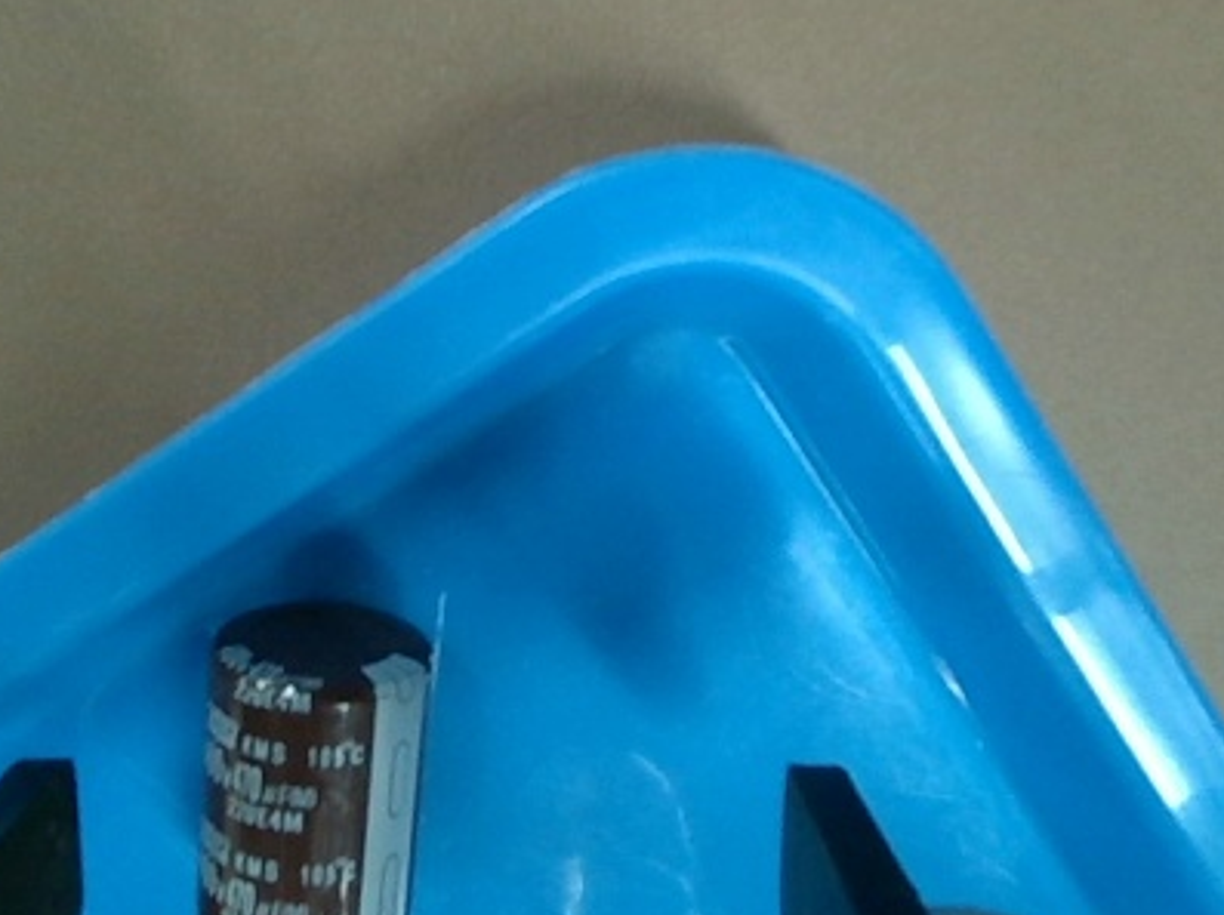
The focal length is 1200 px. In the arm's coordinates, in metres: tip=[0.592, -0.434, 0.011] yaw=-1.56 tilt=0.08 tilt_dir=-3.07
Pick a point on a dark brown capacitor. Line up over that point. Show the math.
Dark brown capacitor: at (316, 802)
Going straight down, the gripper lands at: (431, 828)
Error right in the image ≈ -0.013 m
Error up in the image ≈ 0.012 m
Image right, in the arm's axes = (cos(yaw), sin(yaw)) = (cos(-1.56), sin(-1.56)) = (0.011, -1.000)
Image up, in the arm's axes = (-sin(yaw), cos(yaw)) = (1.000, 0.011)
Move = error right * image right + error up * image up = -0.013 * (0.011, -1.000) + 0.012 * (1.000, 0.011) = (0.012, 0.013) m
Target = tip + move = (0.592, -0.434) + (0.012, 0.013) = (0.604, -0.421) m
Length of the move = sqrt(0.012^2 + 0.013^2) = 0.018 m
Lined up already (within 0.02 m)? 0.018 < 0.02, so yes
